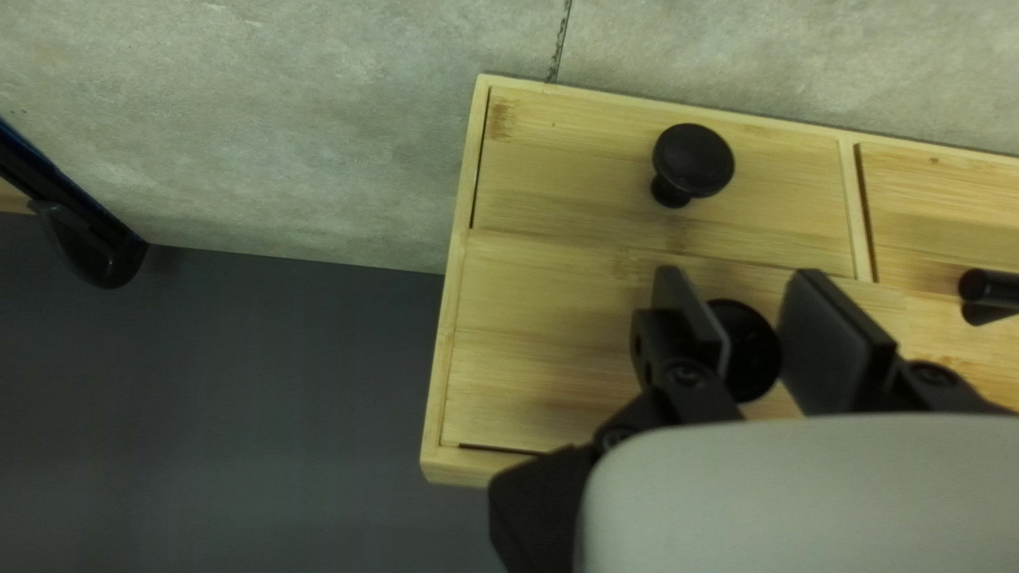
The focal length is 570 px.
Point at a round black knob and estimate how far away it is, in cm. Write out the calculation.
Location: (757, 356)
Edges: (739, 301), (760, 396)
Span in the image = √((760 - 739)² + (396 - 301)²) = 97 px
True span ≈ 2.9 cm
Distance from the camera = focal length · true span / span in the image = 570 · 2.9 / 97 = 17.0 cm
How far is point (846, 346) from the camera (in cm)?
12.7
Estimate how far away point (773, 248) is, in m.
0.224
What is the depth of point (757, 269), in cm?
20.2
